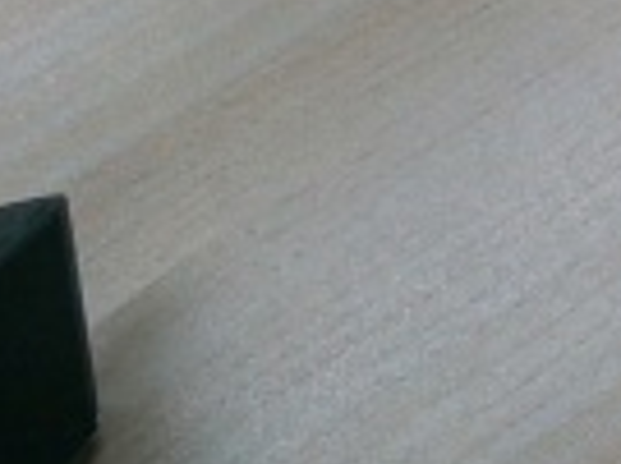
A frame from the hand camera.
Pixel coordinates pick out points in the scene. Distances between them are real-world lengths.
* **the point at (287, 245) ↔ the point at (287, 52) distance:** 1.0 in
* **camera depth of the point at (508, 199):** 4.4 in
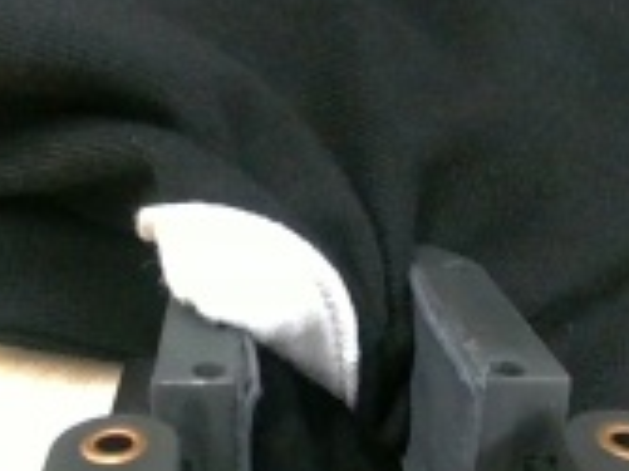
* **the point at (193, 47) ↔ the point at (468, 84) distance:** 2.4 in
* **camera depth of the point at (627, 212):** 5.8 in
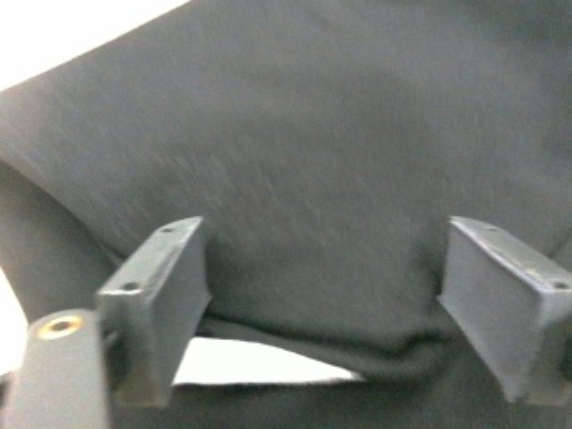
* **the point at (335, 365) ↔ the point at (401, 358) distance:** 0.9 in
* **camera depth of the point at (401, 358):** 5.1 in
